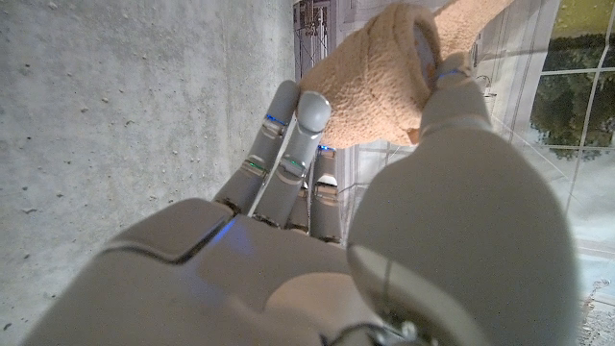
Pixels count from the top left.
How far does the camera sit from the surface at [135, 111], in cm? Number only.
37.1
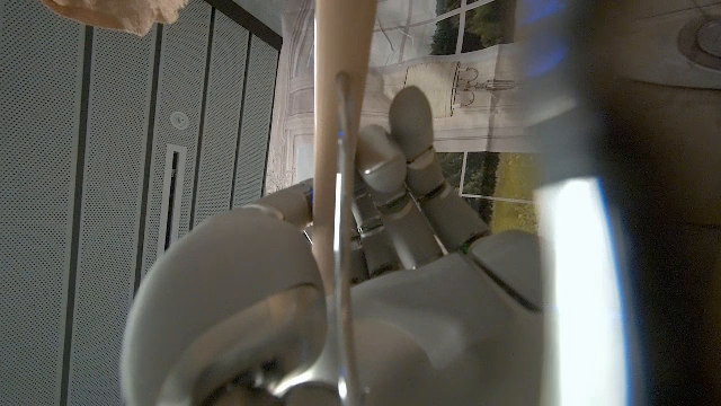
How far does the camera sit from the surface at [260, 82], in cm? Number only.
145.6
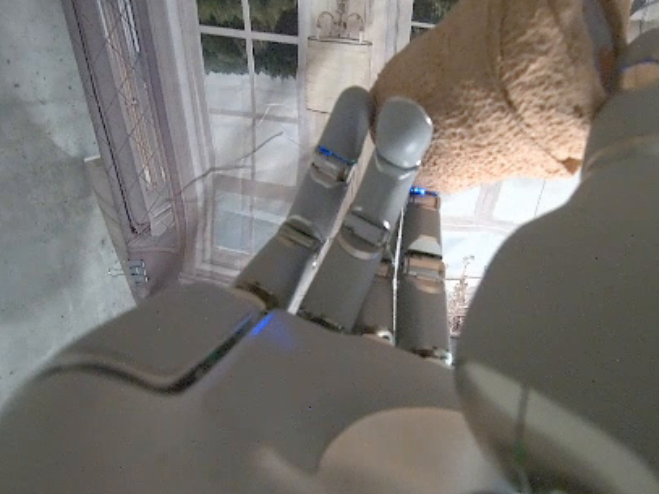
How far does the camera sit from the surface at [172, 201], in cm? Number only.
81.4
